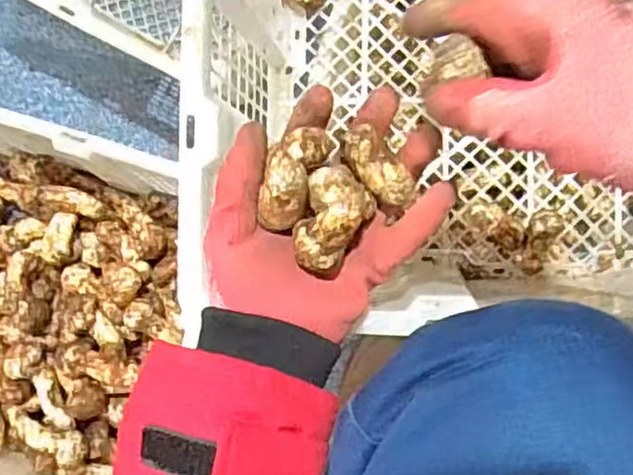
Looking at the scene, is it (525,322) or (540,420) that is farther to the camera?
(525,322)

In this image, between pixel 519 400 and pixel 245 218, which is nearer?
pixel 519 400

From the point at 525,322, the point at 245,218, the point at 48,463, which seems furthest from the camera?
the point at 48,463

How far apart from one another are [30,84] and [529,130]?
0.66 m

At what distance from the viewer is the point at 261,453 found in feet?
1.01

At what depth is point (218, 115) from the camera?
0.41 metres

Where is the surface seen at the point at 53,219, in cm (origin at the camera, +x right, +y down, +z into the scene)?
(-26.9, -1.8, 68.7)

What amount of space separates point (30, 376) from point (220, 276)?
397 mm

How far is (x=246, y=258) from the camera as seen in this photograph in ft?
1.15

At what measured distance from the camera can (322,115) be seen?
14.02 inches

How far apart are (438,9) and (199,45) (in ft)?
0.55

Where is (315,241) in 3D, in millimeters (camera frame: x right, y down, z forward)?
(0, 2, 345)

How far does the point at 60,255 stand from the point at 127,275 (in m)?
0.10

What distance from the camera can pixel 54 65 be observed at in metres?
0.77

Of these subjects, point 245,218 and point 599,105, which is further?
point 245,218

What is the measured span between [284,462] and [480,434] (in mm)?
104

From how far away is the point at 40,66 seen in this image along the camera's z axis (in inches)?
30.33

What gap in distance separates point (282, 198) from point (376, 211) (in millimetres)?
62

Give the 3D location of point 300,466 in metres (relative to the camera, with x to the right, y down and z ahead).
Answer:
(-0.007, 0.109, 0.321)

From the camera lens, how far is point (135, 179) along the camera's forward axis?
2.175 feet

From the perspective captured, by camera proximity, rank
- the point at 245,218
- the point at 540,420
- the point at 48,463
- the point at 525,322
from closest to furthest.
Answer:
the point at 540,420 < the point at 525,322 < the point at 245,218 < the point at 48,463

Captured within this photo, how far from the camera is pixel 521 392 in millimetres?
252

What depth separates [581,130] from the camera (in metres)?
0.26
